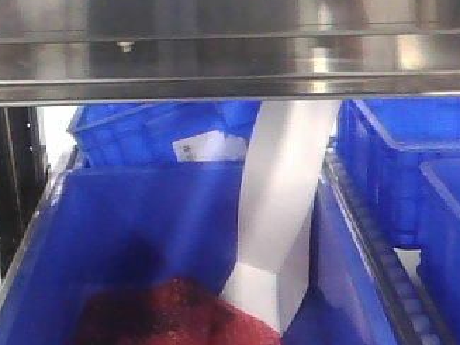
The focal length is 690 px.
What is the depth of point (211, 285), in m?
0.961
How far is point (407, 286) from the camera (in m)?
0.980
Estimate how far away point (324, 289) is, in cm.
90.2
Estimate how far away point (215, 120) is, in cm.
95.4
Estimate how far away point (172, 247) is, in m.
0.949
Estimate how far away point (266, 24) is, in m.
0.316
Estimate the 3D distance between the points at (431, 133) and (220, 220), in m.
0.656
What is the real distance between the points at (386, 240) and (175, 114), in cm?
40.1
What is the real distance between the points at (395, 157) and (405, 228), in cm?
11.3
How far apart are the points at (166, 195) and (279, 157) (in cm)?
16.2
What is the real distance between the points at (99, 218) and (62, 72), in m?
0.627
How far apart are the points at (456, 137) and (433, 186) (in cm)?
52.5
